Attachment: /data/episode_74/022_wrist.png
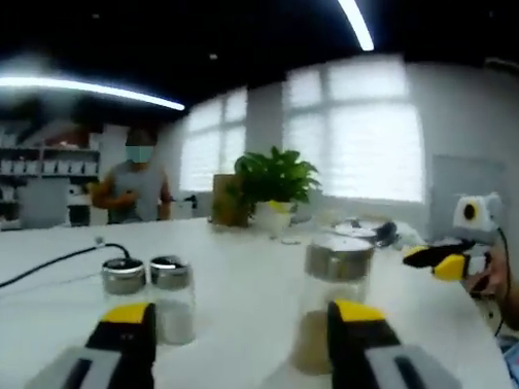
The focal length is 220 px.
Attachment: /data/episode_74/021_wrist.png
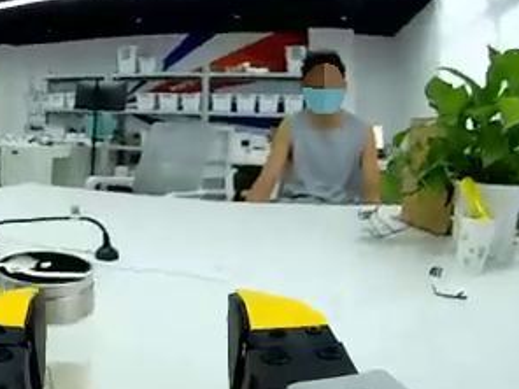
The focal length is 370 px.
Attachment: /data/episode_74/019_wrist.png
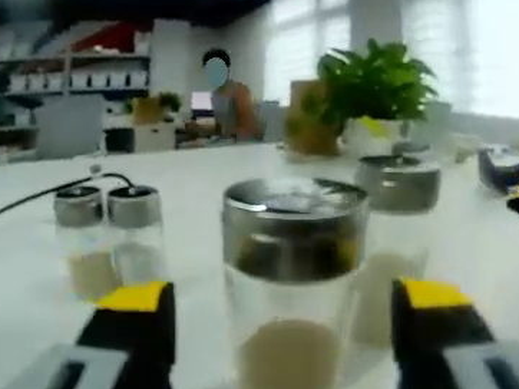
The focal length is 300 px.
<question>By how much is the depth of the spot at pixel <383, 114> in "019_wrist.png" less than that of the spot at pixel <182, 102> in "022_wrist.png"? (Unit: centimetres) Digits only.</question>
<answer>327</answer>
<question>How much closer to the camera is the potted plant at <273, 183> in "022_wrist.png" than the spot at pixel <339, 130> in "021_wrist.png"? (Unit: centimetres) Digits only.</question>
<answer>81</answer>
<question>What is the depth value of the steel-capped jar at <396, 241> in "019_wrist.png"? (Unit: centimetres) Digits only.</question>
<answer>15</answer>
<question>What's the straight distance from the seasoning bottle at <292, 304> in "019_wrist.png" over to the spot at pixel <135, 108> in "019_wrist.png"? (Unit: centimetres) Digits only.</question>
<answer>296</answer>
